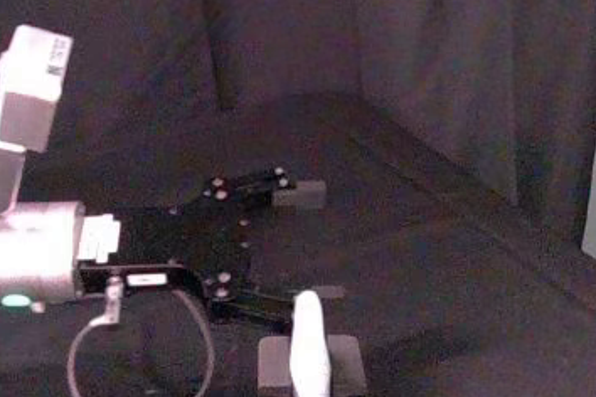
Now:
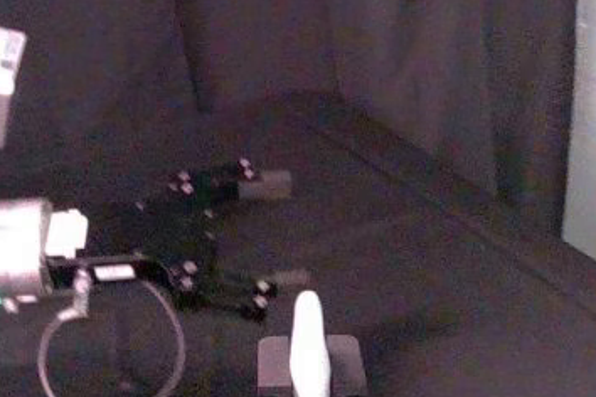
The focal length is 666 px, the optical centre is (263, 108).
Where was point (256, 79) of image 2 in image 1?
[278, 77]
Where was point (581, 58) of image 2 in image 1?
out of view
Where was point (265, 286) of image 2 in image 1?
hidden
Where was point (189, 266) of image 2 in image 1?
[224, 276]
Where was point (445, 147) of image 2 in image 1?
[465, 152]
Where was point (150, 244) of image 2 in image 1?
[184, 252]
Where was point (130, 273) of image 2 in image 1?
[163, 280]
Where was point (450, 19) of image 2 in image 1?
[477, 23]
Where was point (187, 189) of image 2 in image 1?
[221, 196]
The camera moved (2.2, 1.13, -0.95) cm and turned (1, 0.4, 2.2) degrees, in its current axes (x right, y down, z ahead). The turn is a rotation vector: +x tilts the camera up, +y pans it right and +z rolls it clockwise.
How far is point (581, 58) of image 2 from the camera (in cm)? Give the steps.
Same point in image 1: out of view, so can't triangulate
Estimated depth ≈ 86.0 cm
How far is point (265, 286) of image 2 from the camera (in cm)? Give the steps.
Same point in image 1: hidden, so can't triangulate
Estimated depth ≈ 37.5 cm
